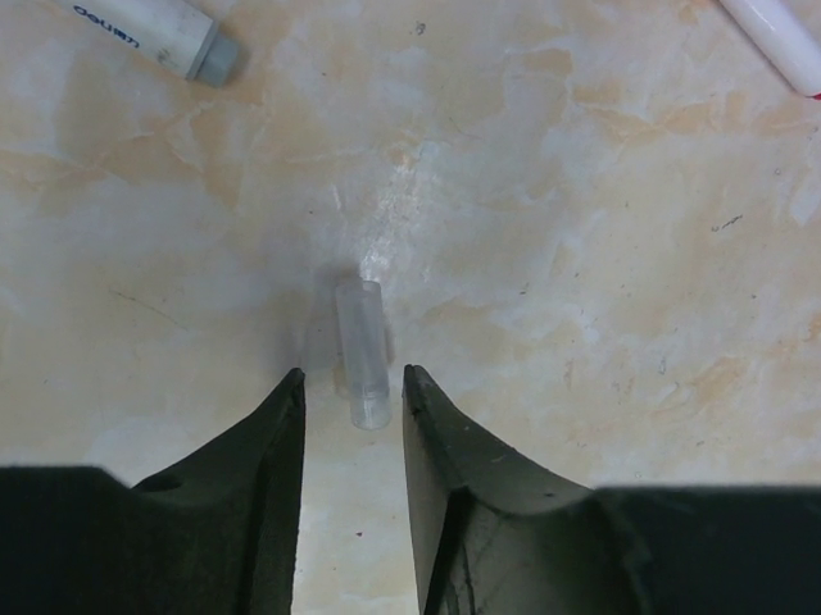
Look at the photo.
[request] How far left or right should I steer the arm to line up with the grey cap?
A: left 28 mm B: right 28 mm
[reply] A
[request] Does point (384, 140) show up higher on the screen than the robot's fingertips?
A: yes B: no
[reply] A
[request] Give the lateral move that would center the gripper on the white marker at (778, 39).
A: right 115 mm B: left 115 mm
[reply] A
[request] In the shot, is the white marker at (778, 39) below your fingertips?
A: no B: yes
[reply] A
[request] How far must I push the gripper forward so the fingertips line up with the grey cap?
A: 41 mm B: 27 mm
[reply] B
